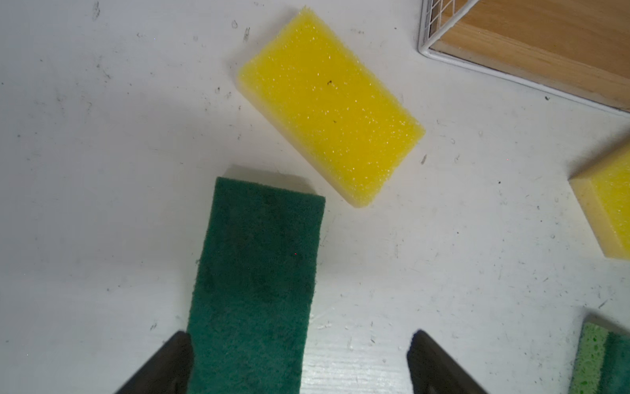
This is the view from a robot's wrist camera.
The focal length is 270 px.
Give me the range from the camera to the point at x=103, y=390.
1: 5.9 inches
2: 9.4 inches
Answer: 1
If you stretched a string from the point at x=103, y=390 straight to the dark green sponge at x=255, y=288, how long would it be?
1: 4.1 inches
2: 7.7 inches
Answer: 1
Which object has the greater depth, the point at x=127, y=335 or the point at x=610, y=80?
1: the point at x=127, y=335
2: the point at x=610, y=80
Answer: 2
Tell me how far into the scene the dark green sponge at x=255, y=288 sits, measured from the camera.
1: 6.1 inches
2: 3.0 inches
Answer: 1
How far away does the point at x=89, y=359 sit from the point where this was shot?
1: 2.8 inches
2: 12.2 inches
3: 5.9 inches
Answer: 3
